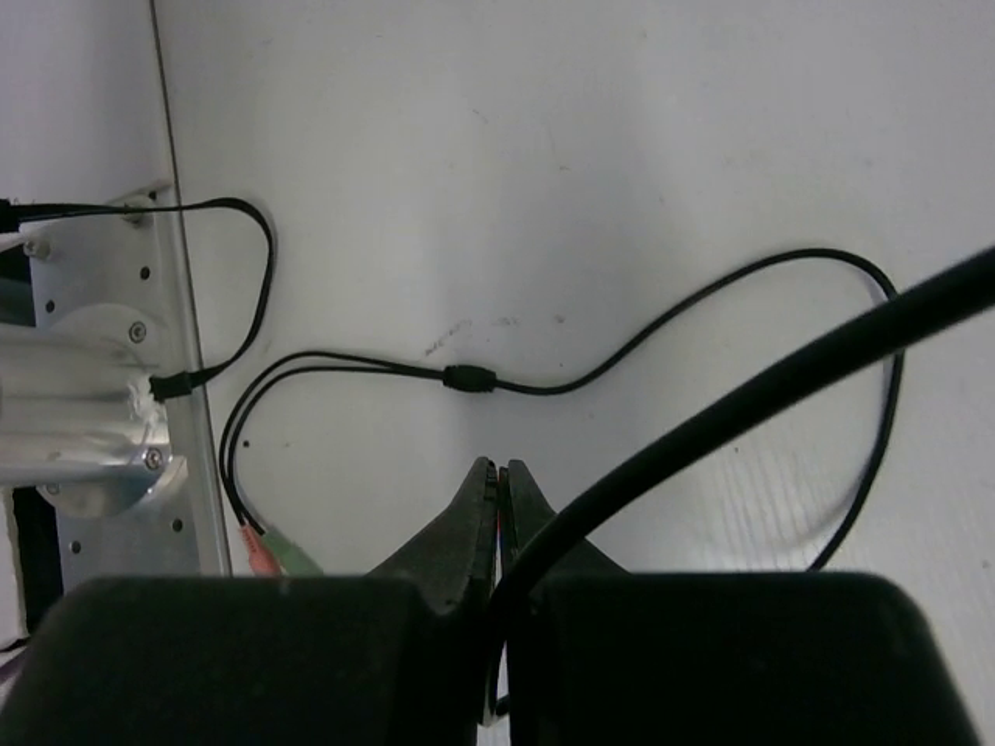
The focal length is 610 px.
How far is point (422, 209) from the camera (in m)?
0.259
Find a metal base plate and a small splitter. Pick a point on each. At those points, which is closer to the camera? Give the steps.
Metal base plate: at (97, 269), depth ≈ 29.1 cm
Small splitter: at (467, 376), depth ≈ 24.6 cm
Depths: 24.6 < 29.1
Closer to the camera: small splitter
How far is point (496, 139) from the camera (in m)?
0.253
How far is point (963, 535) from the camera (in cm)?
19.7
